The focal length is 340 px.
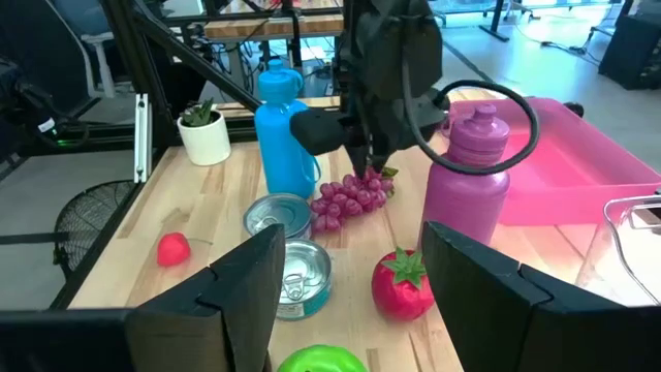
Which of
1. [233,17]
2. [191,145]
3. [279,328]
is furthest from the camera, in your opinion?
[233,17]

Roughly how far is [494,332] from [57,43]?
9.491ft

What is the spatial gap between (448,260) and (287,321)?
288 millimetres

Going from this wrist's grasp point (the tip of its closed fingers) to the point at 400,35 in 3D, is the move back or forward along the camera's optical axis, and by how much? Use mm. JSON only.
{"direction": "forward", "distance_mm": 132}

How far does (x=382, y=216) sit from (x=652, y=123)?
2.897 metres

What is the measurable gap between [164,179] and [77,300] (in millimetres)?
229

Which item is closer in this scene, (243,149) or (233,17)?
(243,149)

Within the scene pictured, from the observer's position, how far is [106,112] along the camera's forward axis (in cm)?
272.4

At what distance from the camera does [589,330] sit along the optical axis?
0.048 m

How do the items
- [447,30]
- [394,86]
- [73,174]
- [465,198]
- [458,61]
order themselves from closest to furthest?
[394,86] < [465,198] < [73,174] < [458,61] < [447,30]

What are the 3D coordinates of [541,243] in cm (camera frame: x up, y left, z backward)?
(-7.4, -26.3, -41.2)

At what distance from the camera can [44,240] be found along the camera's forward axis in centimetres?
163.3

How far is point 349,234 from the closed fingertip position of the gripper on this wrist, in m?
0.332

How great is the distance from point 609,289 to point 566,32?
4.900 metres

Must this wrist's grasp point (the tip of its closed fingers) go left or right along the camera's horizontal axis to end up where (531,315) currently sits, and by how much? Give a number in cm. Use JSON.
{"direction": "right", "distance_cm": 2.6}

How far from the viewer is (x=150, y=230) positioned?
45.7 centimetres

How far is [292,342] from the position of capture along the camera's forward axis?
1.064 ft

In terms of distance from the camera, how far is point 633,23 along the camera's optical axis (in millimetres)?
2705

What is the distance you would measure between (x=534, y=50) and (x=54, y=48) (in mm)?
4427

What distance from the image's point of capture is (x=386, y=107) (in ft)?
1.021

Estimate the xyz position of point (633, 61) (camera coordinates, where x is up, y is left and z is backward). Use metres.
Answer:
(0.996, -2.496, -2.721)

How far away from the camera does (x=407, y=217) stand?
1.502 ft

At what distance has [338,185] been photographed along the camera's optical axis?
0.457 m

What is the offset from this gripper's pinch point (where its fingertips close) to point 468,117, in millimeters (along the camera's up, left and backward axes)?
(75, -109, -177)

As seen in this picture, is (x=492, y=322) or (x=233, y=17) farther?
(x=233, y=17)

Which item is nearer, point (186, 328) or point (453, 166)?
point (186, 328)

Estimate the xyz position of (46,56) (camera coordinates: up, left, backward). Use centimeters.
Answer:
(83.7, 185.7, -219.1)
